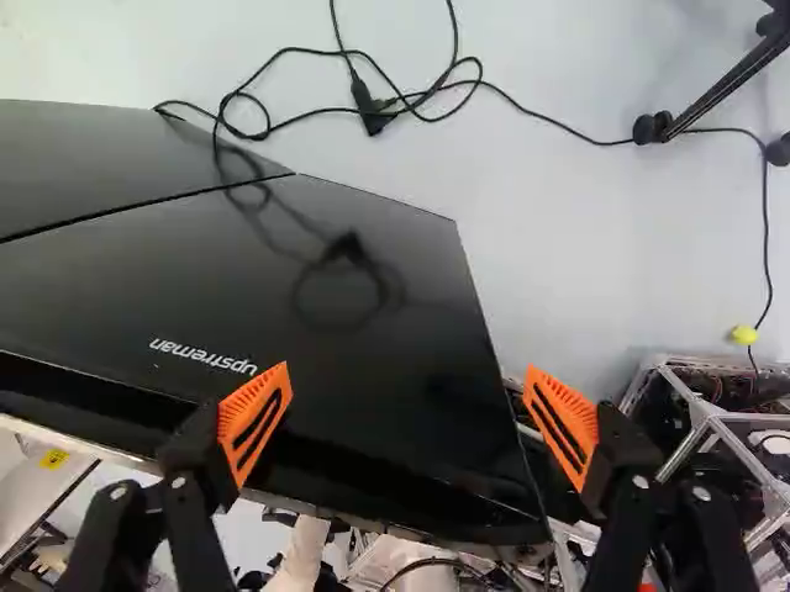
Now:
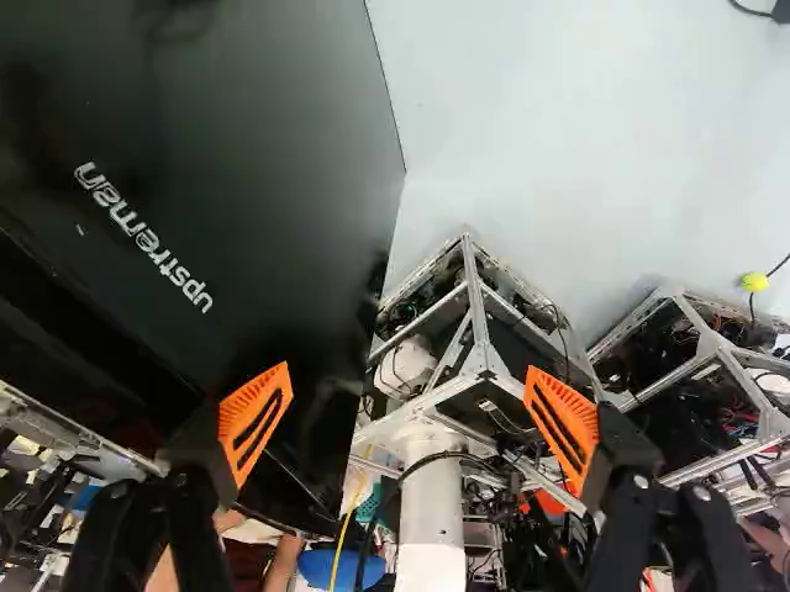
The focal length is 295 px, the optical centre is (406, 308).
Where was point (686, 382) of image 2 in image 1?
[699, 457]
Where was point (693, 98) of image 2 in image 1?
[592, 211]
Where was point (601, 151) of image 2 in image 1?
[533, 262]
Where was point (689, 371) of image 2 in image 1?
[691, 447]
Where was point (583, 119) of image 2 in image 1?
[508, 245]
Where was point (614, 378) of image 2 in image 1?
hidden
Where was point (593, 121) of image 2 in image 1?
[516, 245]
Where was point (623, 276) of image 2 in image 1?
[606, 353]
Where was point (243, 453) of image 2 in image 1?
on the gripper
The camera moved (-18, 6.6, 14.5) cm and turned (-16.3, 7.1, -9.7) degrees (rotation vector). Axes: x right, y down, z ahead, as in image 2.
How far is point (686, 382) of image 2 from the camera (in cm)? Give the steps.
Match in image 1: (699, 457)
Lens distortion: too large to triangulate
Estimated depth ≈ 84.5 cm
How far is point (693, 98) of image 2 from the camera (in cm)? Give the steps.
Match in image 1: (592, 211)
Lens distortion: too large to triangulate
Estimated depth ≈ 66.1 cm
